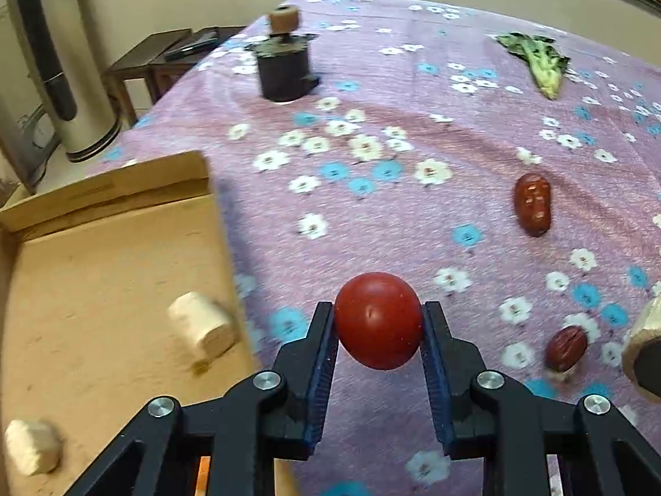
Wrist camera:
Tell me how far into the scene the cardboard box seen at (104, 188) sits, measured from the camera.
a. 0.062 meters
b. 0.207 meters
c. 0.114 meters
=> b. 0.207 meters
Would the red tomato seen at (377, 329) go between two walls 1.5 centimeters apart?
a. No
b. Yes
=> a. No
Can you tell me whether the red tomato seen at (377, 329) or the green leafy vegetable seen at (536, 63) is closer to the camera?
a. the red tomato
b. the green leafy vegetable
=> a. the red tomato
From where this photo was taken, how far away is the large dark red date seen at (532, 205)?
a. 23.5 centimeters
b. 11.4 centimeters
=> a. 23.5 centimeters
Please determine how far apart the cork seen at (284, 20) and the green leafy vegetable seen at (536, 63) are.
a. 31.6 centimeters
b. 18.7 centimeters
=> a. 31.6 centimeters
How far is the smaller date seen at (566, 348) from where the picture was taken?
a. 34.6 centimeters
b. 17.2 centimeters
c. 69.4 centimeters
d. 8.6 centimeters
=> b. 17.2 centimeters
